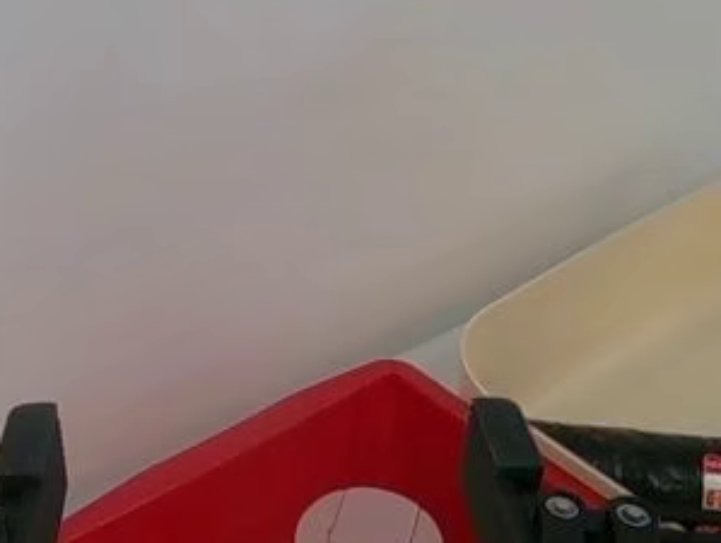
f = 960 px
- point 309,184 observed depth: 18 in
- point 548,112 observed depth: 22 in
- point 333,310 observed depth: 20 in
- point 444,148 observed depth: 20 in
